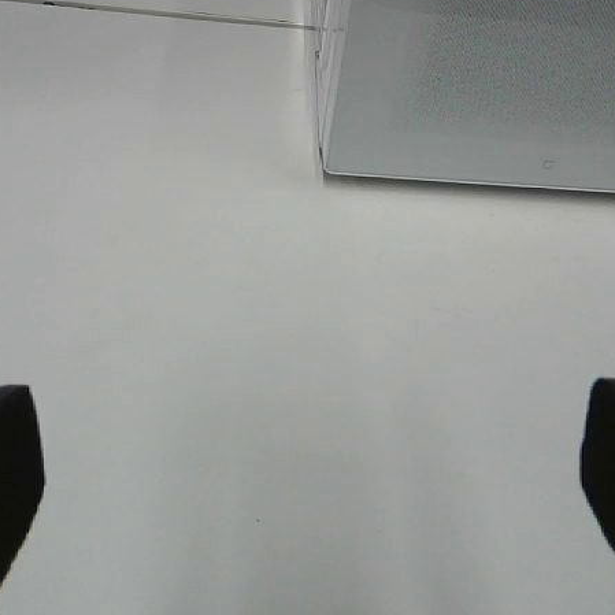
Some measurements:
the microwave @ column 538, row 69 offset from gripper (L/R): 159 millimetres right
TCP approach offset of the microwave @ column 538, row 69: 382 millimetres
the microwave @ column 538, row 69 above/below tool axis (wrist cam): 27 millimetres up
